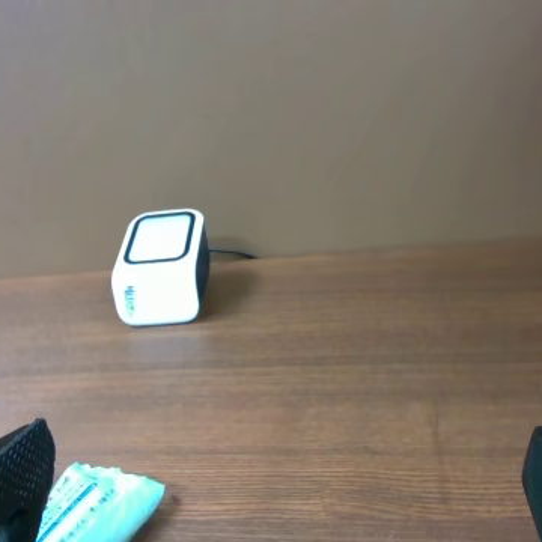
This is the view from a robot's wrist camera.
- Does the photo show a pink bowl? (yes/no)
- No
- Where in the image can you see a white cube-shaped scanner? If it isn't there, say not visible.
- 160,268
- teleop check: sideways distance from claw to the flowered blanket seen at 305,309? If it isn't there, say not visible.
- not visible
